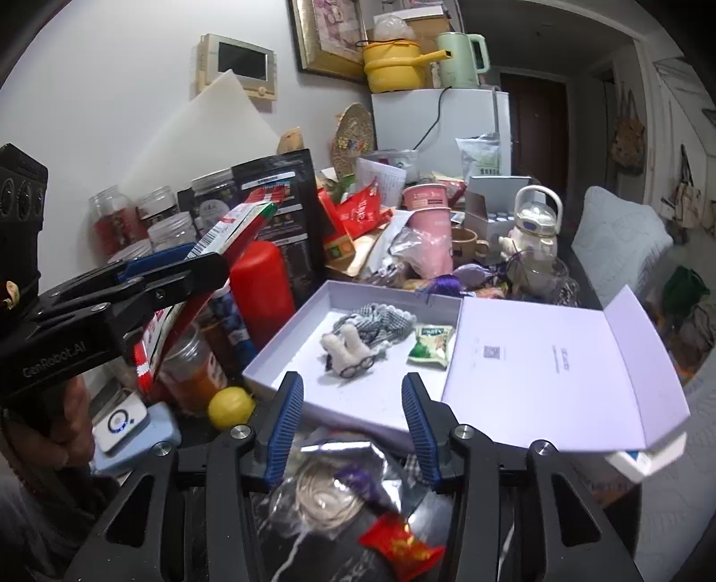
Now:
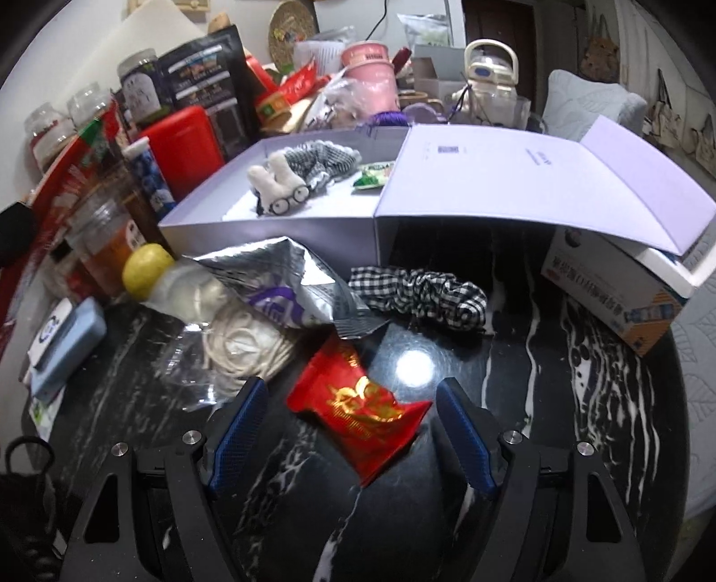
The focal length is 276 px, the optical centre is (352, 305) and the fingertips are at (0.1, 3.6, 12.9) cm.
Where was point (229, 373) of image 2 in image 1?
[317, 516]
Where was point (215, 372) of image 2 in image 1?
[305, 513]
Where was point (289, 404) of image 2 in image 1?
[360, 541]
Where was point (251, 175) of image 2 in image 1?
[326, 342]
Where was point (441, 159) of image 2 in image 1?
[486, 366]
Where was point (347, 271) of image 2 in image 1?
[404, 456]
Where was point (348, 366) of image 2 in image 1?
[403, 529]
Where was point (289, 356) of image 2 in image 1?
[361, 508]
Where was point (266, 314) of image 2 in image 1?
[348, 484]
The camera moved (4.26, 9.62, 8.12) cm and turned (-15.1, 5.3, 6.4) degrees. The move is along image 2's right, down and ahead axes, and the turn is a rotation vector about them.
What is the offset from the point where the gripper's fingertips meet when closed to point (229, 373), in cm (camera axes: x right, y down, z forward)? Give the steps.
Match in image 1: (317, 516)
Lens distortion: too large to triangulate
Depth by eye ≈ 15.4 cm
Right of the camera ≈ -7.5 cm
Down from the camera ≈ 4.2 cm
Offset = (right, down, depth) - fingertips = (-7.5, 4.2, 15.4) - (0.1, 3.6, 12.9) = (-7.6, 0.6, 2.5) cm
If I closed now, would that point be between the fingertips? no
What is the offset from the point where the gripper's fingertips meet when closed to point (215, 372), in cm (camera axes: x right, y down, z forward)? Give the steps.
Match in image 1: (305, 513)
Lens distortion: too large to triangulate
Depth by eye ≈ 16.0 cm
Right of the camera ≈ -8.9 cm
Down from the camera ≈ 4.4 cm
Offset = (right, down, depth) - fingertips = (-8.9, 4.4, 16.0) - (0.1, 3.6, 12.9) = (-9.0, 0.8, 3.1) cm
If I closed now, would that point be between the fingertips? no
